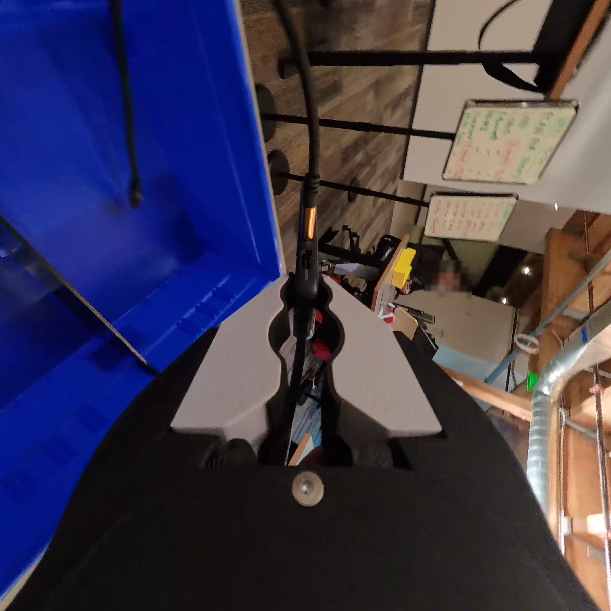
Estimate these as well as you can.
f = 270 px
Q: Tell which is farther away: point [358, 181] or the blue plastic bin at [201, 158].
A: point [358, 181]
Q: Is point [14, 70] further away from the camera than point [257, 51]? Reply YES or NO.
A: NO
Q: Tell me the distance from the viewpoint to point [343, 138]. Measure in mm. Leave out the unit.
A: 2204
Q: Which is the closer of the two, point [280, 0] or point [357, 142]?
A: point [280, 0]
